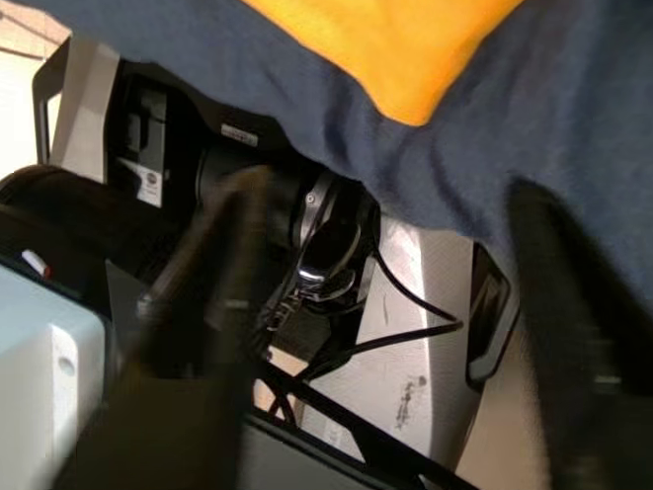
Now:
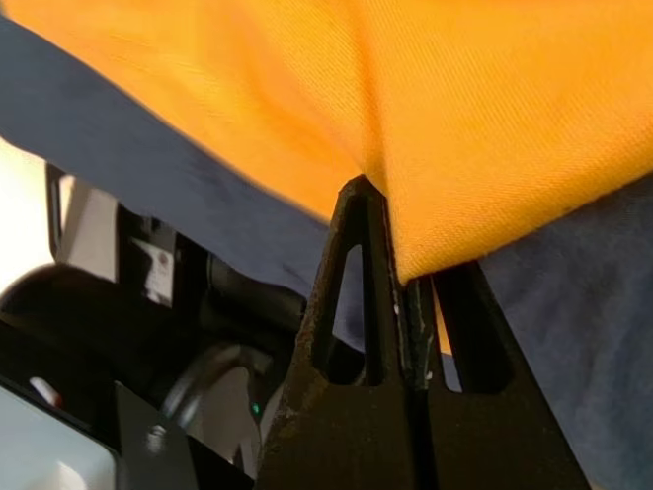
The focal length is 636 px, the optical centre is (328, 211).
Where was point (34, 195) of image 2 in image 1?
[21, 128]
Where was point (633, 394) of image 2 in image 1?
[592, 149]
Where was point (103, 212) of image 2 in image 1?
[91, 130]
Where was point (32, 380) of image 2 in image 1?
[23, 253]
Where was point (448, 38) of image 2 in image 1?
out of view
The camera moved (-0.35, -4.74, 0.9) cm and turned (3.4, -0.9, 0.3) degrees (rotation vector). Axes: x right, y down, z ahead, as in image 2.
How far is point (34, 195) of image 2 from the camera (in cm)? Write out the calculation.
Match in image 1: (21, 128)
Lens distortion: small
Corrected for the turn = (21, 128) rotated by (-3.4, 0.9, -0.3) degrees = (35, 168)
Shift in y = 168 - 195 = -27 px
Pixels from centre = 168 - 211 = -43 px
Depth = (focal length * move down - pixels from centre * move ahead) / shift = (636 * (-4.74) - (-43) * 0.9) / (-27) = (-3014.64 - (-38.7)) / (-27) = -2975.94 / (-27) = 110.2 cm
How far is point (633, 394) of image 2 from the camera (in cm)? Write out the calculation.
Match in image 1: (592, 149)
Lens distortion: small
Corrected for the turn = (592, 149) rotated by (-3.4, 0.9, -0.3) degrees = (602, 185)
Shift in y = 185 - 394 = -209 px
Pixels from centre = 185 - 211 = -26 px
Depth = (focal length * move down - pixels from centre * move ahead) / shift = (636 * (-4.74) - (-26) * 0.9) / (-209) = (-3014.64 - (-23.4)) / (-209) = -2991.24 / (-209) = 14.3 cm
